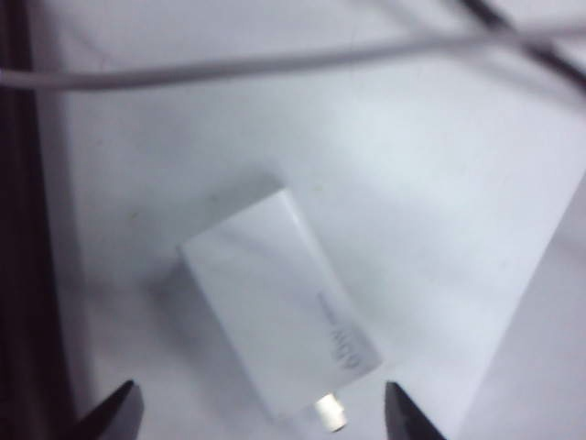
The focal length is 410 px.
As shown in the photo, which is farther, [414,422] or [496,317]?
[496,317]

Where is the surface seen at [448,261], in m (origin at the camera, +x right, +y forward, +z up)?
(0.059, 0.166, -0.016)

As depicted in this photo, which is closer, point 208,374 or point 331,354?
point 331,354

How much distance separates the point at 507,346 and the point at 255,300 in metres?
0.152

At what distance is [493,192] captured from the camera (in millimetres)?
167

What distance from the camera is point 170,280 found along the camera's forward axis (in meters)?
0.168

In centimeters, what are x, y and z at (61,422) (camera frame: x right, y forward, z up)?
(-8.6, 14.9, -7.2)

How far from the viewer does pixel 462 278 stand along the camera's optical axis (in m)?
0.166

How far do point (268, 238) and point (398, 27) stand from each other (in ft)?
0.339

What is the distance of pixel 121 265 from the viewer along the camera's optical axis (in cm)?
16.8

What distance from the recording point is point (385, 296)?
0.166 metres

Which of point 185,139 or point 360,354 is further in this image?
point 185,139

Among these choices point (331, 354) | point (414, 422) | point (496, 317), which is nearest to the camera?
point (414, 422)

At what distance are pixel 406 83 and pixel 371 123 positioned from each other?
0.021m

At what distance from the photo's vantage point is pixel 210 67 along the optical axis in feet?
0.555

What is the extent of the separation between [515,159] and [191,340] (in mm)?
148

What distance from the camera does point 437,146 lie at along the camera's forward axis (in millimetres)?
168

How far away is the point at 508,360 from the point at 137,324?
0.600ft

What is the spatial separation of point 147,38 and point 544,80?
16.1 cm

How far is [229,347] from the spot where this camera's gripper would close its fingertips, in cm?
7.6

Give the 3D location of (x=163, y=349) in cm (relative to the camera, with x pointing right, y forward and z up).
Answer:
(-5.5, 16.8, -5.2)

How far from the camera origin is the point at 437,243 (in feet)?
0.546

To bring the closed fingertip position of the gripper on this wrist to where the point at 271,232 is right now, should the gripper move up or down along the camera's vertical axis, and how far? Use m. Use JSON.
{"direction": "up", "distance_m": 0.034}

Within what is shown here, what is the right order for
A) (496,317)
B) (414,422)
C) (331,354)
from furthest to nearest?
(496,317)
(331,354)
(414,422)

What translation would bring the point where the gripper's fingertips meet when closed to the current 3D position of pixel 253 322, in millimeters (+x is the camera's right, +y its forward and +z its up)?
(-6, 42, 5)

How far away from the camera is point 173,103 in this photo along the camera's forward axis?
6.65 inches

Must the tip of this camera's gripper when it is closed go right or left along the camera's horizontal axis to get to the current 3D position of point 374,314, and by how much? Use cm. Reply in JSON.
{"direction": "right", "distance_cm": 3.9}
